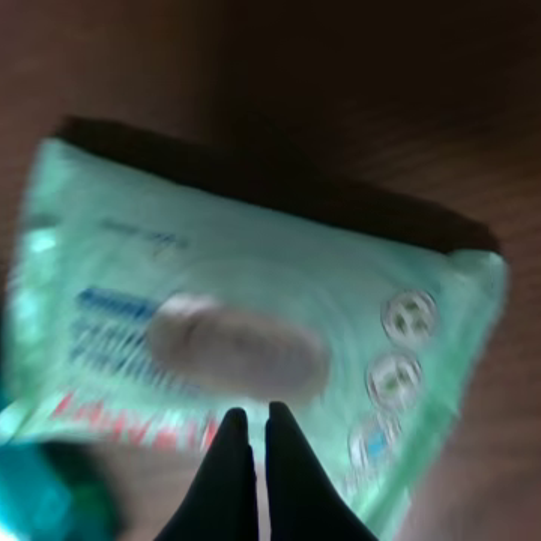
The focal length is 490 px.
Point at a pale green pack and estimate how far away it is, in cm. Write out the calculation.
Pixel: (136, 241)
Opposite edges: (11, 284), (459, 401)
Size in pixels = √((459 - 11)² + (401 - 284)²) = 463 px
Actual size ≈ 11.7 cm
Distance = focal length × actual size / size in pixels = 490 × 11.7 / 463 = 12.4 cm
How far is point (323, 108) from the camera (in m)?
0.129
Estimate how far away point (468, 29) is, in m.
0.121
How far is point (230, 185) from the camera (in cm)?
13.7
